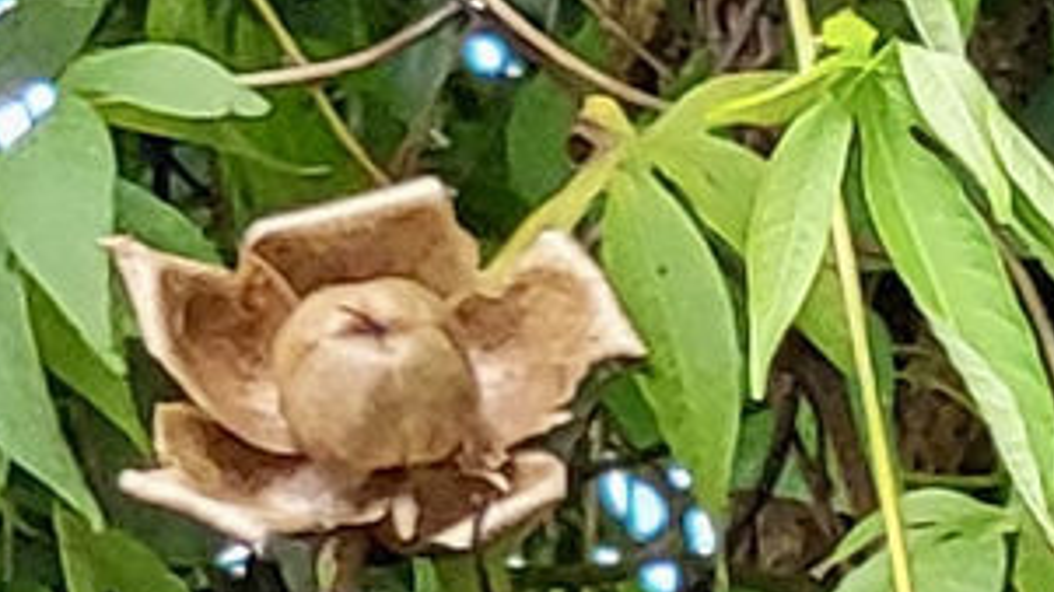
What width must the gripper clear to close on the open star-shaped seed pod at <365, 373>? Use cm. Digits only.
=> 8.3
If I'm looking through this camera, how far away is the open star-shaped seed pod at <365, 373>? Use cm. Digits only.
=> 104.0
